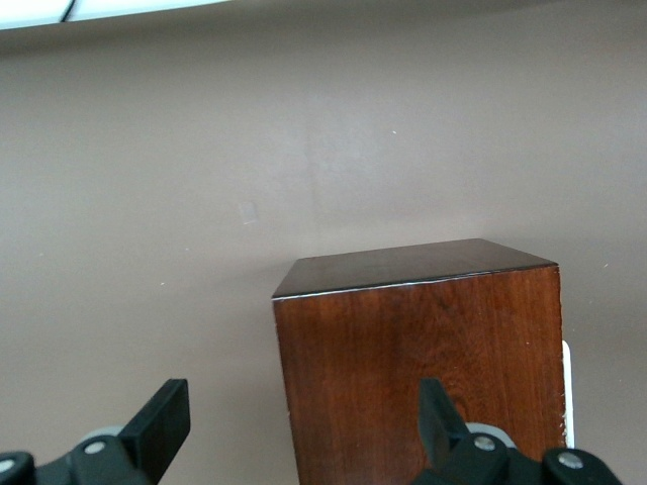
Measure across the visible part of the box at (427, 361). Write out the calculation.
Actual size ≈ 25.3 cm
Endpoints: (284, 379), (561, 346)
Size in the image = sqrt((561 - 284)^2 + (379 - 346)^2) = 279 px
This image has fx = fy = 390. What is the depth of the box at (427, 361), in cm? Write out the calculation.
Distance = focal length * actual size / size in the image = 390 * 25.3 / 279 = 35.4 cm
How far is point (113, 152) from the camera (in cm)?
54.5
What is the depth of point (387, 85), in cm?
52.2
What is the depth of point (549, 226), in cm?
53.8
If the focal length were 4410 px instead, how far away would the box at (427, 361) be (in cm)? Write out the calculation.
Distance = focal length * actual size / size in the image = 4410 * 25.3 / 279 = 399.9 cm
